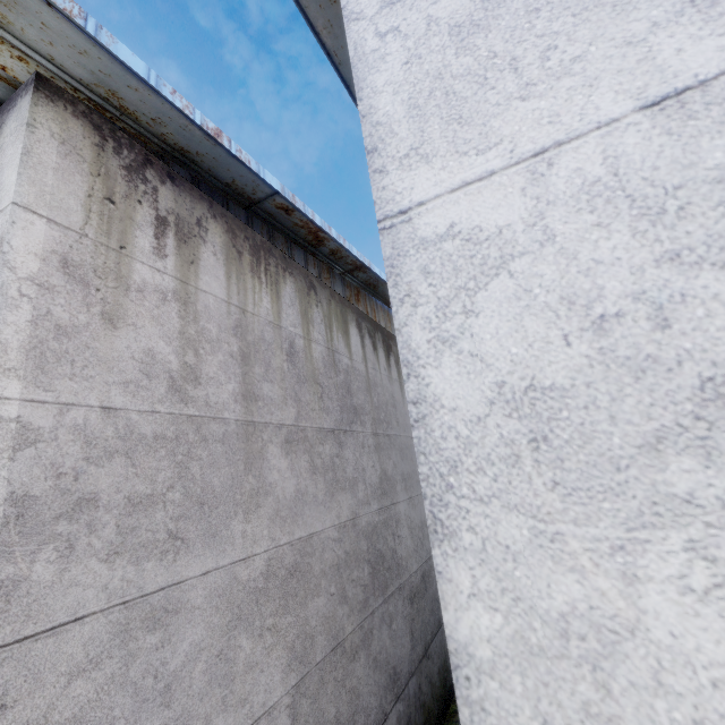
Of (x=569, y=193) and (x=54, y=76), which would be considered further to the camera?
(x=54, y=76)

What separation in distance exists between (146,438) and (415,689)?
630 centimetres

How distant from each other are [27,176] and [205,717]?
4.35m

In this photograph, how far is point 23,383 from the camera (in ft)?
7.68

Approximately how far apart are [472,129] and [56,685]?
351cm

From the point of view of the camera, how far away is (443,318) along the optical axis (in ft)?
3.11

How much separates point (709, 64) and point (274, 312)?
4683 mm

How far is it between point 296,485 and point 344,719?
9.15ft

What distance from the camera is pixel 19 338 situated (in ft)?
7.81

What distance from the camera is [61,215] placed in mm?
2803

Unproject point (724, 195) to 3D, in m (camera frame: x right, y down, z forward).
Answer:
(0.74, -0.34, 0.74)

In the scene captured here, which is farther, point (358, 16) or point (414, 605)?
point (414, 605)

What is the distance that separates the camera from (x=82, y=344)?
2711 millimetres

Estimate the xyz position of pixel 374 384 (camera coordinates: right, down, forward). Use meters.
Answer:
(0.25, 0.47, 7.66)

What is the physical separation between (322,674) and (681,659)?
4.78 metres

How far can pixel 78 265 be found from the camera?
9.28ft

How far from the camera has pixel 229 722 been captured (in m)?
3.03

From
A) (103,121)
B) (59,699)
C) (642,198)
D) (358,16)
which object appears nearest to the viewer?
(642,198)

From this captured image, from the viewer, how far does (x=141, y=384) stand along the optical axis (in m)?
3.05

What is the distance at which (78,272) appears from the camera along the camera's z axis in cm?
281

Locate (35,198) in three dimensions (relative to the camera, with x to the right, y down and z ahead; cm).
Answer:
(-241, -120, 267)

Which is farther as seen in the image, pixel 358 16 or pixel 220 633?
pixel 220 633

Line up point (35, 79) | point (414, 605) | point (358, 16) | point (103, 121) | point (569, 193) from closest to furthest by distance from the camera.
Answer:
point (569, 193), point (358, 16), point (35, 79), point (103, 121), point (414, 605)
